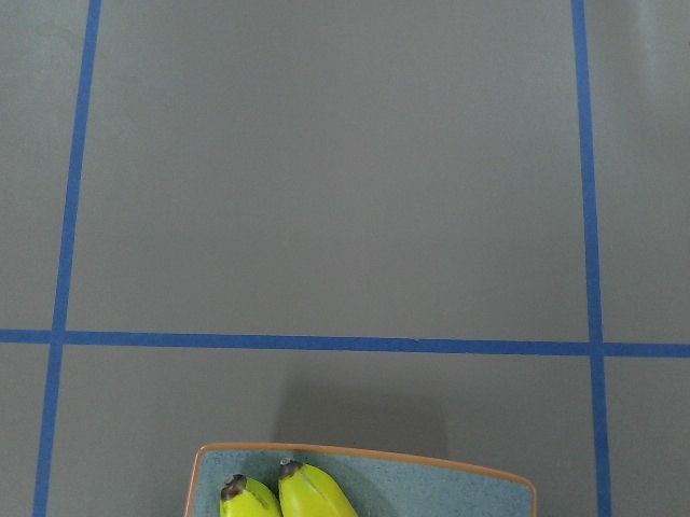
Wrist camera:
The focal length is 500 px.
**Question:** Give the depth of the surface at 115,350 relative to the camera.
A: 7.4 in B: 14.9 in
**Answer:** B

**Question:** Range to the surface at 509,33?
A: 26.7 in B: 5.9 in C: 16.2 in D: 9.8 in
**Answer:** C

**Question:** What's the as-the-crow-flies distance from the surface at 212,489 to the surface at 115,350?
A: 5.5 in B: 2.5 in
**Answer:** A

**Question:** Is the surface at 366,173 nearer than 40 in to the camera or not?
A: No B: Yes
**Answer:** B

**Question:** What's the depth of the surface at 647,79 in this frame?
A: 8.7 in B: 53.5 in C: 29.2 in D: 15.9 in
**Answer:** D

